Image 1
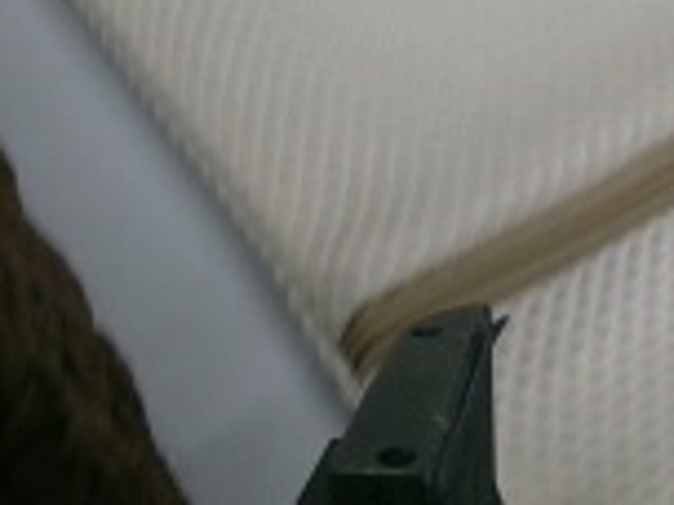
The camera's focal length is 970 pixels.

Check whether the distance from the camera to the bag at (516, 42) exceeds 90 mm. Yes.
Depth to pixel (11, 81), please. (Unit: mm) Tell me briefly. 209 mm or so.
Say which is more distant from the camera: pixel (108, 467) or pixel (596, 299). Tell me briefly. The more distant is pixel (596, 299).
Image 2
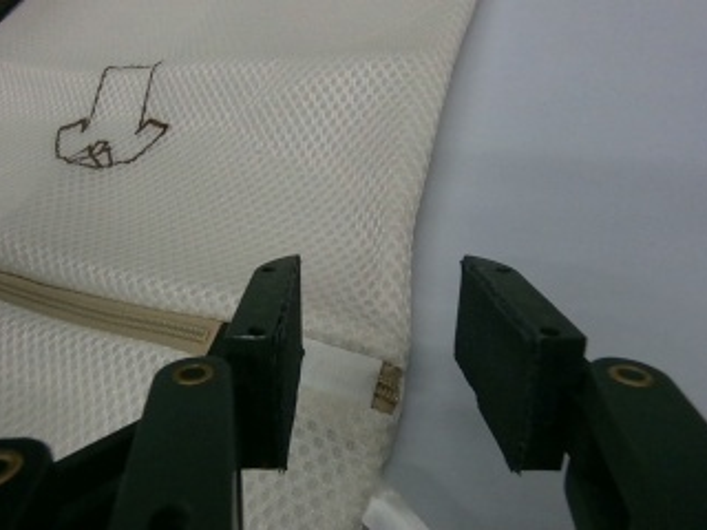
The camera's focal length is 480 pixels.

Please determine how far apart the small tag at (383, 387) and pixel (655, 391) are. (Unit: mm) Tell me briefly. It's about 59 mm.
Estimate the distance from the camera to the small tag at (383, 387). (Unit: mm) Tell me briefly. I'd say 112 mm.
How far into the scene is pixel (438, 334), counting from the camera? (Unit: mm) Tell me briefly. Roughly 131 mm.
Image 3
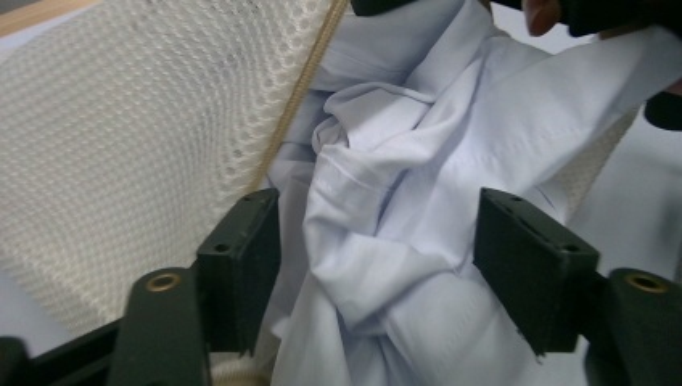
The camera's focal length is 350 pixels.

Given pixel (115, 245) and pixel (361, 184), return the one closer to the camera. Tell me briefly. Should be pixel (361, 184).
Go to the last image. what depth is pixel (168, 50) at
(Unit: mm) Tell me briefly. Pixel (168, 50) sits about 125 mm away.
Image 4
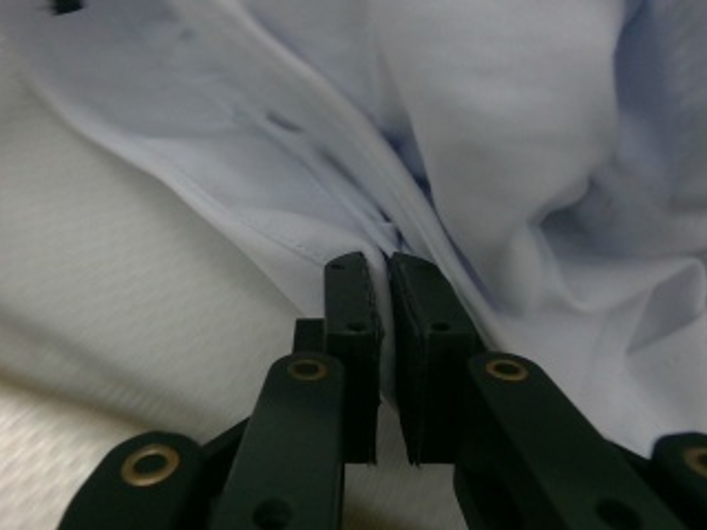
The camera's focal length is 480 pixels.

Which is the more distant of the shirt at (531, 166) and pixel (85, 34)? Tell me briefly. Pixel (85, 34) is more distant.
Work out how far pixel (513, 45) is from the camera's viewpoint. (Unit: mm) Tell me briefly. About 90 mm.
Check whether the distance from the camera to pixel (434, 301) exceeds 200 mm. No.
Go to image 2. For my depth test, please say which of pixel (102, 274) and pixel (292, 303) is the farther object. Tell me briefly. My answer is pixel (102, 274).
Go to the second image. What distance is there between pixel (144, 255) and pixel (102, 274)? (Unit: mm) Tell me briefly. Approximately 15 mm.
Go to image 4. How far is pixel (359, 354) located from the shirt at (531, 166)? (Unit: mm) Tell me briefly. Looks like 52 mm.
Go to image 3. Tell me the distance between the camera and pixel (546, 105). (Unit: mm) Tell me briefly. Pixel (546, 105) sits about 102 mm away.
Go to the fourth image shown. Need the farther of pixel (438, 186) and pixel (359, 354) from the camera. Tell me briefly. Pixel (438, 186) is deeper.
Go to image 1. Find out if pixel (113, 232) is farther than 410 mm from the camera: No.
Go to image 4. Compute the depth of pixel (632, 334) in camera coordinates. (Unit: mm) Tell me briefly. It's roughly 117 mm from the lens.
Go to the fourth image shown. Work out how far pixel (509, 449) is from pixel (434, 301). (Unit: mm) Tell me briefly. Roughly 33 mm.
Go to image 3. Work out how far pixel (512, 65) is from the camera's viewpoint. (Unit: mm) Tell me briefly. Looks like 111 mm.
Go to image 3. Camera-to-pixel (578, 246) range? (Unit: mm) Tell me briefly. 67 mm, roughly.
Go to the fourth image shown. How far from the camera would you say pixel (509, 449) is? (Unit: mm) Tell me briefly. Maybe 56 mm.
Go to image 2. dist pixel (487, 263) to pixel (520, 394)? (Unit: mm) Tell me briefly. approx 28 mm
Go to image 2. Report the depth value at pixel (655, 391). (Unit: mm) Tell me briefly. Maybe 64 mm.
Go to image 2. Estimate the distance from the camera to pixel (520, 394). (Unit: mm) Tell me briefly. 74 mm, roughly.
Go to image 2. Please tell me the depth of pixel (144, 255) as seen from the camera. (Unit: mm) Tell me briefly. Roughly 162 mm from the viewpoint.
